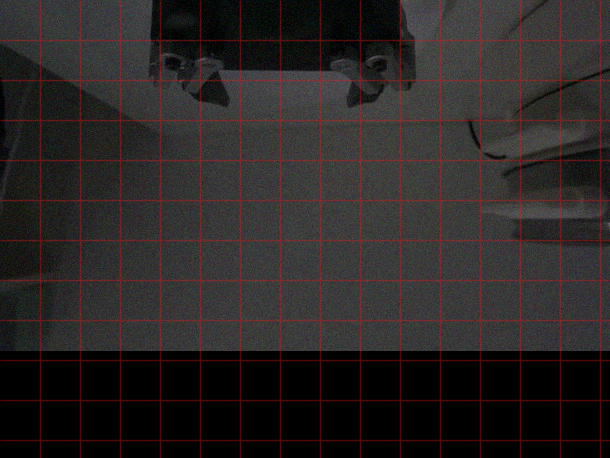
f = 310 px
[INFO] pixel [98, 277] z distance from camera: 63 centimeters
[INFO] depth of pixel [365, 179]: 64 centimeters
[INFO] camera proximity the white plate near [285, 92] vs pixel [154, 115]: The white plate near [285, 92]
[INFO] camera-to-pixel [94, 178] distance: 67 centimeters
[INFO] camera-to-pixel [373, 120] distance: 63 centimeters
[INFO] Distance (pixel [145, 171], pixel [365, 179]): 47 centimeters
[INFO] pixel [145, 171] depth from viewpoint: 67 centimeters
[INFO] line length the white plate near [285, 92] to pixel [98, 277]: 55 centimeters
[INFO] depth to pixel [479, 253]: 60 centimeters
